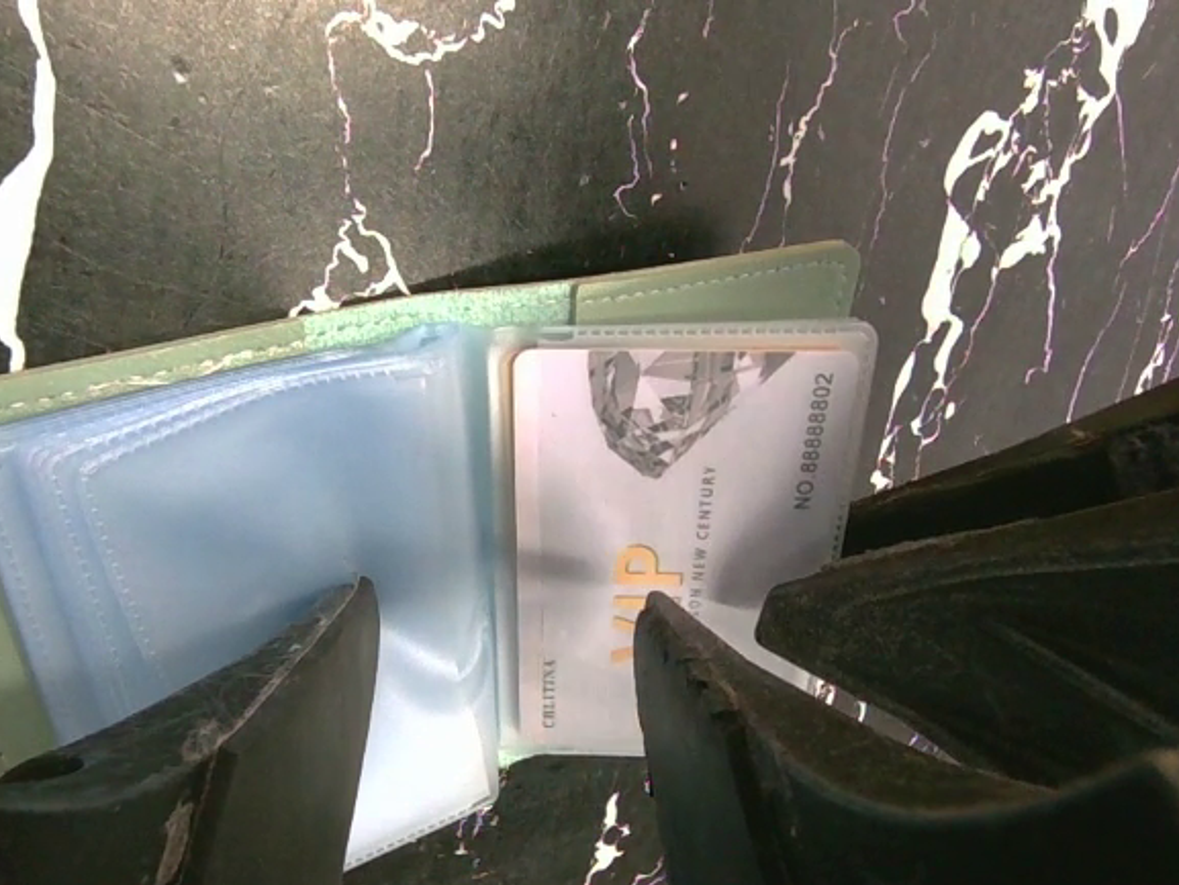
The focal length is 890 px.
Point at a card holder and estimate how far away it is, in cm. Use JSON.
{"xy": [180, 501], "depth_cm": 13.0}
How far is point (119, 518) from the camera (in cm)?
12.6
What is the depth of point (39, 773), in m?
0.072
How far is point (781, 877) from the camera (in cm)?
6.7
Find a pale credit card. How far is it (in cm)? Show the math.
Location: (687, 448)
Edge pixels: (516, 549), (839, 543)
Apparent size = √((839 - 516)² + (549 - 543)²) = 323 px
Physical size ≈ 5.6 cm
Depth = focal length · physical size / apparent size = 890 · 5.6 / 323 = 15.4 cm
